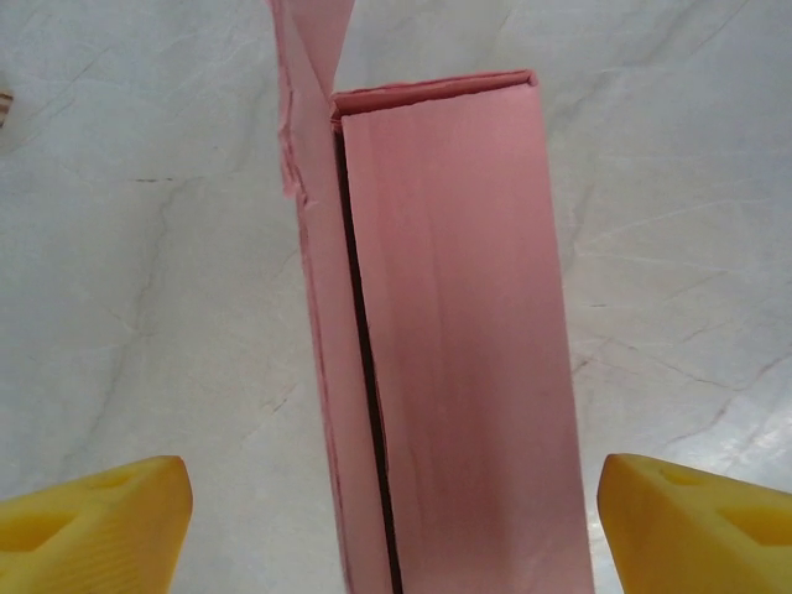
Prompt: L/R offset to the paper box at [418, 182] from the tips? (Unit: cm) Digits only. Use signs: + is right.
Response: 0.5

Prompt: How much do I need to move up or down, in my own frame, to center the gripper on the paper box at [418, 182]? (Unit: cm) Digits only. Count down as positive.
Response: -5.1

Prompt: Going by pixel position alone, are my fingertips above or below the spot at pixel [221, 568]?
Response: above

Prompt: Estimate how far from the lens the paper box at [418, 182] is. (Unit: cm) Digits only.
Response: 9.3

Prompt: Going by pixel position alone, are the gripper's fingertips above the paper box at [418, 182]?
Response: no

